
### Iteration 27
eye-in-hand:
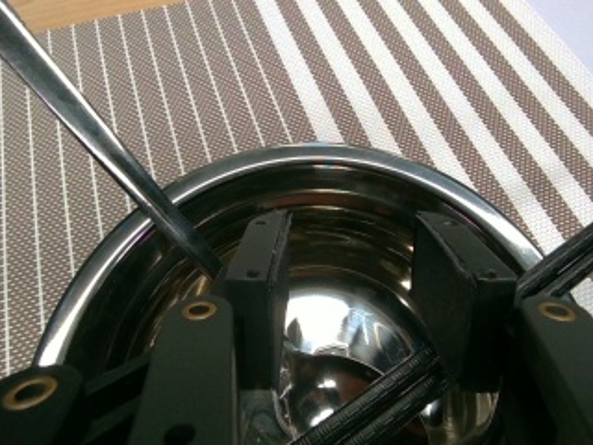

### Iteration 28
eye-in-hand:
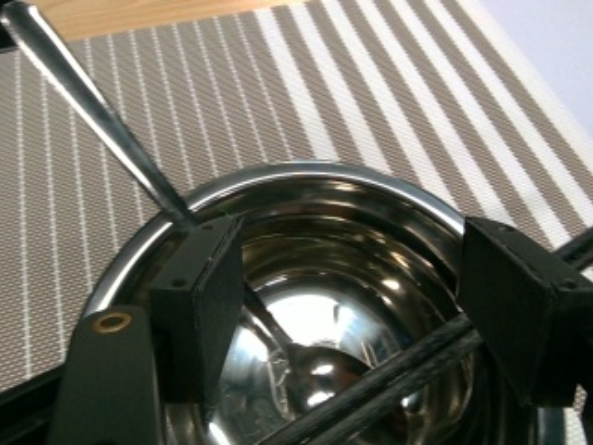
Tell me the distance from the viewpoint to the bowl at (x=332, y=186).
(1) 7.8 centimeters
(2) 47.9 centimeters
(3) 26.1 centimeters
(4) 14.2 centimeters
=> (4)
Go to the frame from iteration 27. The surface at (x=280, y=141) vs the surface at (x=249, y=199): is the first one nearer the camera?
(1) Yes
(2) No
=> (2)
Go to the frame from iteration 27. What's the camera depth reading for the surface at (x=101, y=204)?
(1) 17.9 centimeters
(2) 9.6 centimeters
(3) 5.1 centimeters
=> (1)
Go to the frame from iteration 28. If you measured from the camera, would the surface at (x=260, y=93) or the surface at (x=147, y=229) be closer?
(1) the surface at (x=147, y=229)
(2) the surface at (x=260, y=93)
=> (1)
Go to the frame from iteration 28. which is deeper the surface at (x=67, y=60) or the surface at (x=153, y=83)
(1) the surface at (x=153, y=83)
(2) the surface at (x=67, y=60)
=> (1)
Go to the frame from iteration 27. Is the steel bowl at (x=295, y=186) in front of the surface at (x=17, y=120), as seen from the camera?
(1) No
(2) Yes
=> (2)
